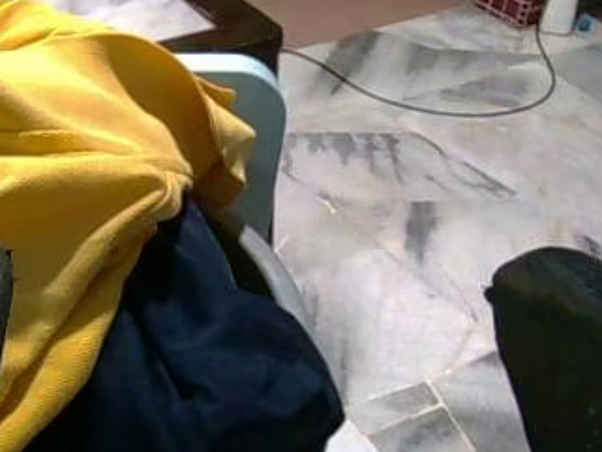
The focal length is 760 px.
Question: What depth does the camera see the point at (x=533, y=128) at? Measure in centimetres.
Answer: 153 cm

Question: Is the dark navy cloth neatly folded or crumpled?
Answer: The dark navy cloth is crumpled.

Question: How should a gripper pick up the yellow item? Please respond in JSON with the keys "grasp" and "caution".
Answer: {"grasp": "Pinch a raised fold of the material and lift slowly", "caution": "Avoid dragging other items along with it"}

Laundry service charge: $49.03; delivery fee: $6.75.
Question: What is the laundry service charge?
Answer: The laundry service charge is $49.03.

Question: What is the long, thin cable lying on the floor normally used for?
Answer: Carrying electrical power or signals

